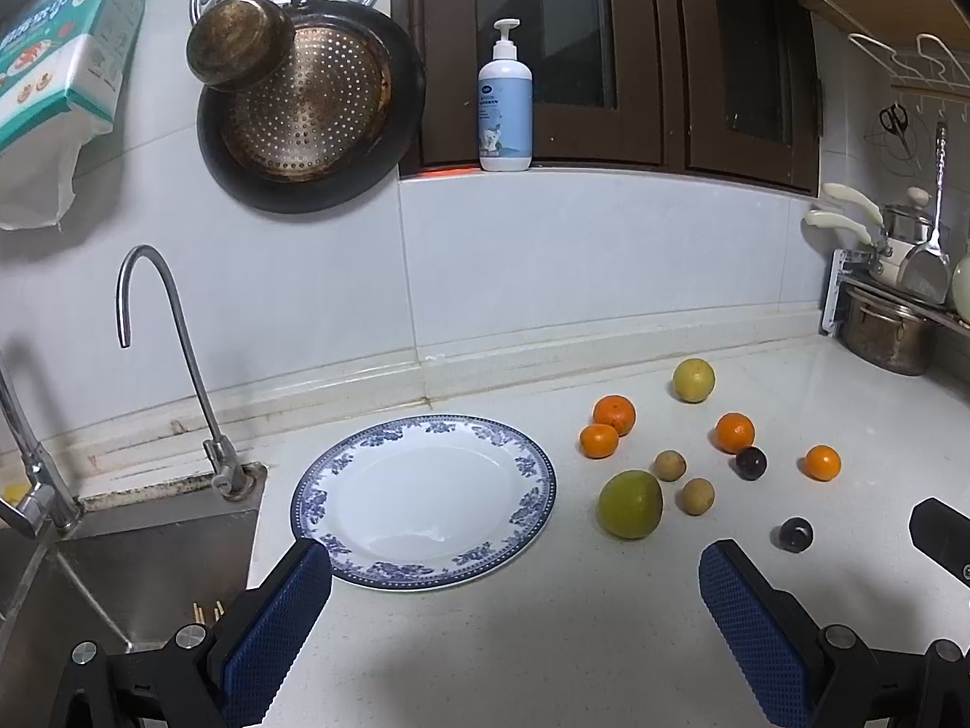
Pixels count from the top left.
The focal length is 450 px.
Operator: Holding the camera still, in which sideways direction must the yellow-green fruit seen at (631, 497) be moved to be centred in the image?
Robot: left
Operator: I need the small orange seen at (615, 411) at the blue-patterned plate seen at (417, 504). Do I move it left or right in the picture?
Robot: left
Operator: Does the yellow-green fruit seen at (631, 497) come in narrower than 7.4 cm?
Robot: yes
